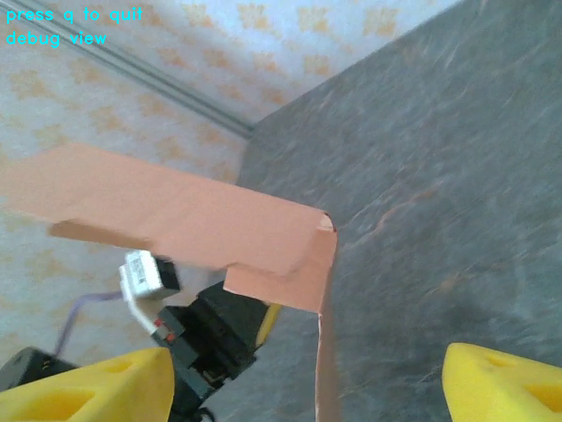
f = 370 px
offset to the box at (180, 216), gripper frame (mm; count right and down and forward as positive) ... [-57, -2, 82]
